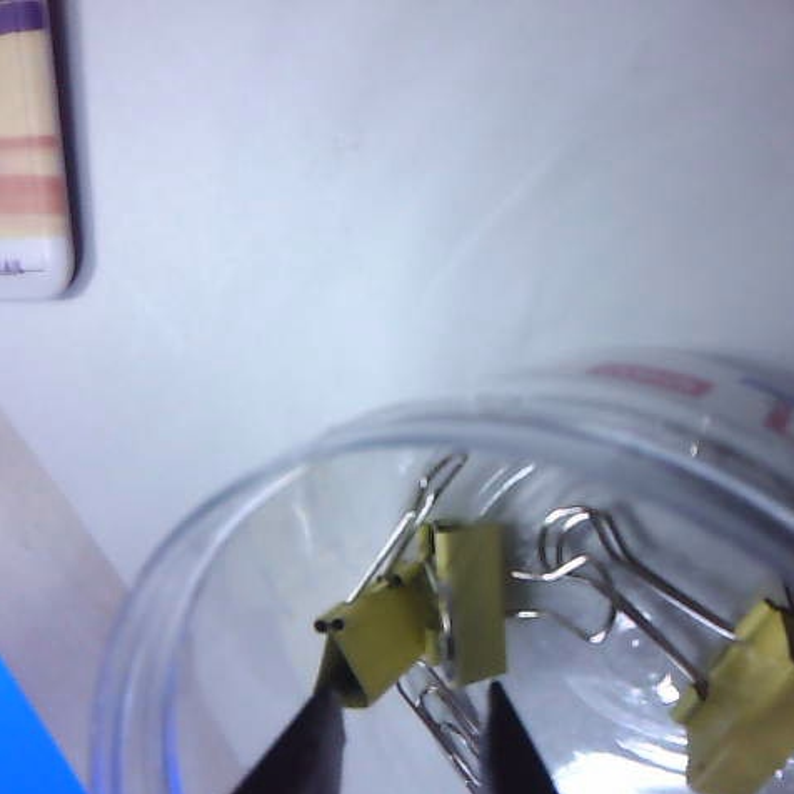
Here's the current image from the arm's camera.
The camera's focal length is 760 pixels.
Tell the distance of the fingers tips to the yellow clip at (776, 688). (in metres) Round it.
0.05 m
